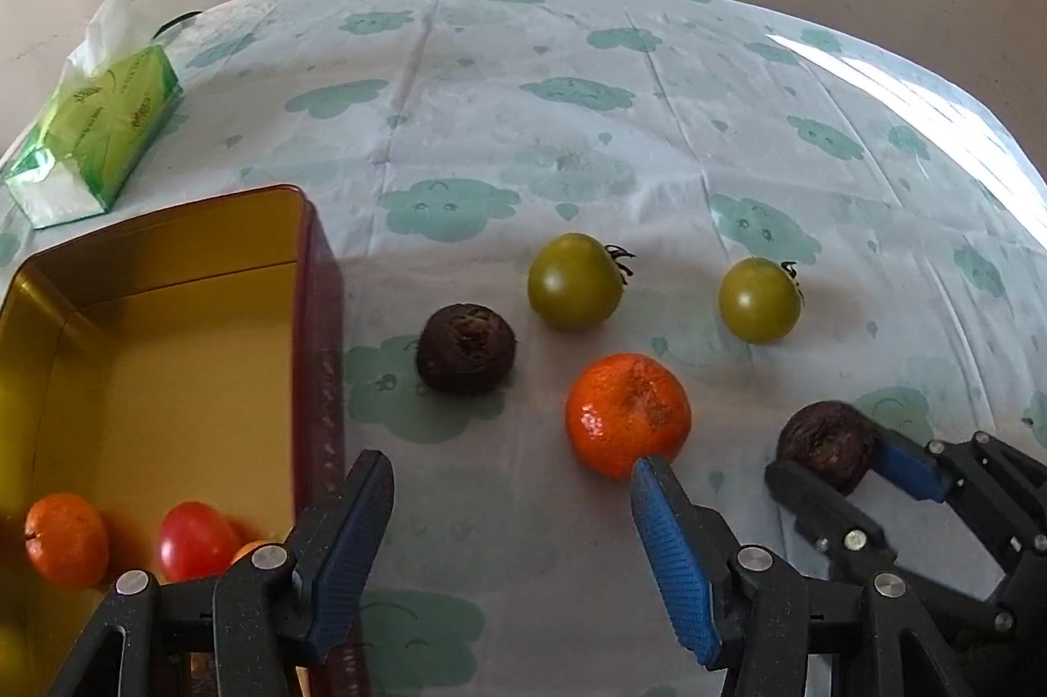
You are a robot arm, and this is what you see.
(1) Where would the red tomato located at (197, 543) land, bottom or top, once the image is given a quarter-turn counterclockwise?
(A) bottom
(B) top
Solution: (A)
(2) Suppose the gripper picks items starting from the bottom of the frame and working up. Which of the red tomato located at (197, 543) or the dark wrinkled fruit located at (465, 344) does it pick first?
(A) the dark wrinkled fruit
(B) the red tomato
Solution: (B)
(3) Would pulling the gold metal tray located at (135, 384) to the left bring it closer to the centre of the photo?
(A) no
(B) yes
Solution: (A)
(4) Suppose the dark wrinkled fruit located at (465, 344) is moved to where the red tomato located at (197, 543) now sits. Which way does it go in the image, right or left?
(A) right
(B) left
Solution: (B)
